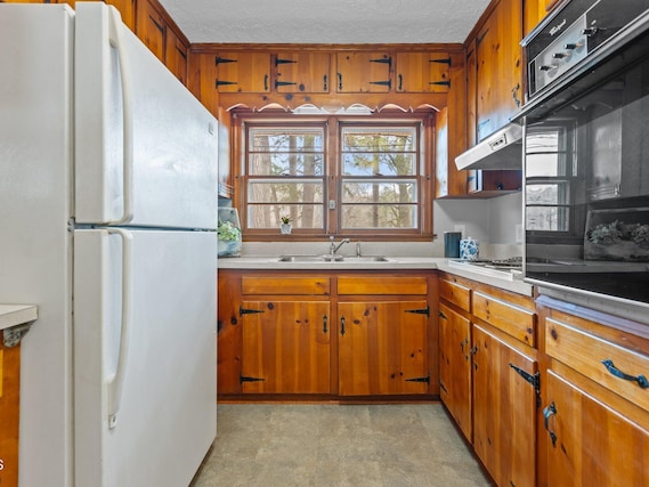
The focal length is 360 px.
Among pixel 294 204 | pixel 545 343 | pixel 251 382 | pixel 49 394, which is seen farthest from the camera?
pixel 294 204

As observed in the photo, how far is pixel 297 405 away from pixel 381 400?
54 centimetres

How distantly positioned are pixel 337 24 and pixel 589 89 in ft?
6.22

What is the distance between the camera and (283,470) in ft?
5.55

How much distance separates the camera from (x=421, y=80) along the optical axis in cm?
260

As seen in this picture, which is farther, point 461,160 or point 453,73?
point 453,73

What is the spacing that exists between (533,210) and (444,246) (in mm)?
1757

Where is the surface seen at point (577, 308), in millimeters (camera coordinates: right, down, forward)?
(662, 170, 931)

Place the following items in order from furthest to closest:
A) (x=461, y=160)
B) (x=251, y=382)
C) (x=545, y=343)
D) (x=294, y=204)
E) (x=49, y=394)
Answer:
(x=294, y=204)
(x=251, y=382)
(x=461, y=160)
(x=545, y=343)
(x=49, y=394)

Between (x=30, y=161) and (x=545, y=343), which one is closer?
(x=30, y=161)

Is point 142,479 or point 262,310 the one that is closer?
point 142,479

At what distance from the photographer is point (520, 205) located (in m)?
2.32

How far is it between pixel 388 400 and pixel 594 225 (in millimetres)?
1833

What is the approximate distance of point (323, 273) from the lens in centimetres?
230

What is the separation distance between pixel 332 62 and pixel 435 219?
4.63 feet

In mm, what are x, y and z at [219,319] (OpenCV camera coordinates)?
(-668, 489, 2315)

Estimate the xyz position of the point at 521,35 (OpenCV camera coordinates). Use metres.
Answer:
(0.97, -1.02, 1.76)

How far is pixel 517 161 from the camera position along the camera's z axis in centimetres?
180

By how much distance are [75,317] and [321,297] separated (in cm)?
152

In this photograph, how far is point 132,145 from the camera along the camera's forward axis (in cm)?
97

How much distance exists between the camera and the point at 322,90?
2.59m

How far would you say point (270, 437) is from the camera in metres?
1.96

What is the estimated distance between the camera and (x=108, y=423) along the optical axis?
94 cm
